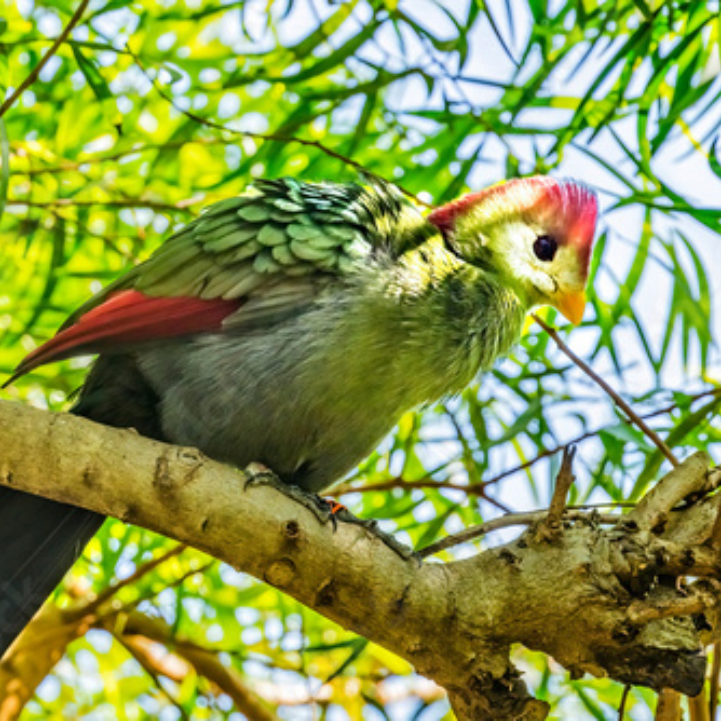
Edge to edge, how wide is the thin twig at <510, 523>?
~0.005 meters
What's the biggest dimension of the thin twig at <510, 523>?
~0.100 meters
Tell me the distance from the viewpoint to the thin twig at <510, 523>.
~0.848 meters
